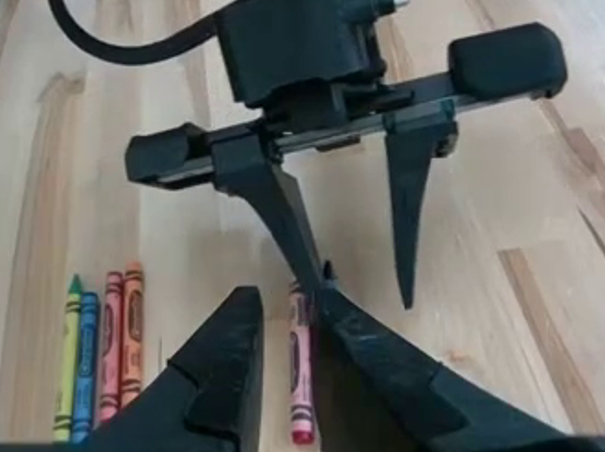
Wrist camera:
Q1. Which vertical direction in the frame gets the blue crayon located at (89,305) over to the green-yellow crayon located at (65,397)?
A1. down

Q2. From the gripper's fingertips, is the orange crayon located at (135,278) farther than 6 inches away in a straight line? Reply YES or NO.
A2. YES

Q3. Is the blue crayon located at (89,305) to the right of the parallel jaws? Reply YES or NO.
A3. NO

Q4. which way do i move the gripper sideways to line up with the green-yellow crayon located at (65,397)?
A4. left

